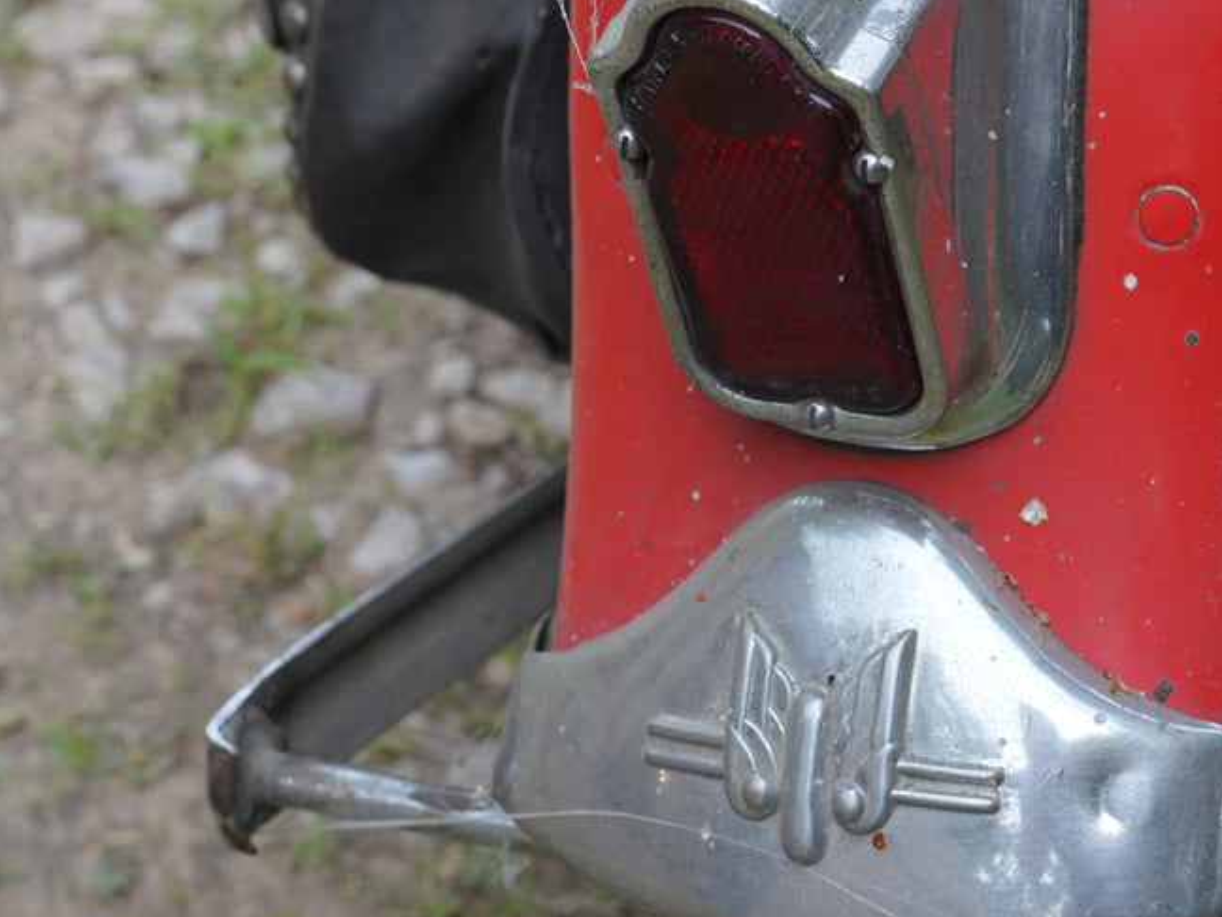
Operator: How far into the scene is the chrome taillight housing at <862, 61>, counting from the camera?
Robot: 75.2 cm
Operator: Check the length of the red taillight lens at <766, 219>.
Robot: 9.0 cm
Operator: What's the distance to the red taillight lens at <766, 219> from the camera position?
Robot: 78.1 cm
